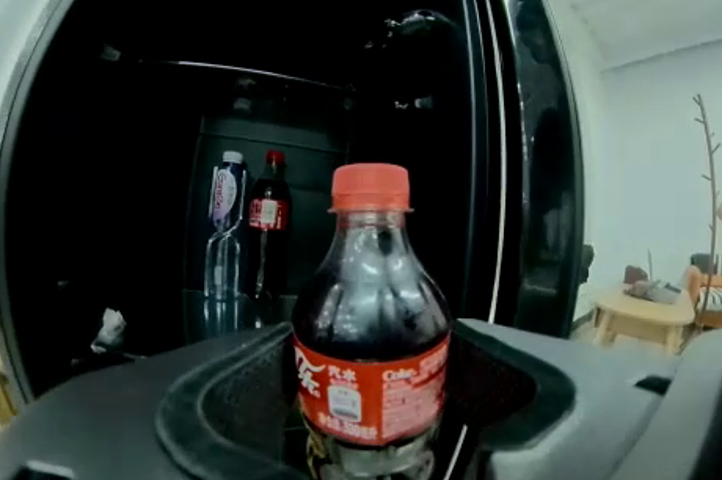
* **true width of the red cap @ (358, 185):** 16 mm
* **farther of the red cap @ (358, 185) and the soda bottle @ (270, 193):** the soda bottle
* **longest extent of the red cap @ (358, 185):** 27 mm
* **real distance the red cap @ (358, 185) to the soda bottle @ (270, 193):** 316 mm
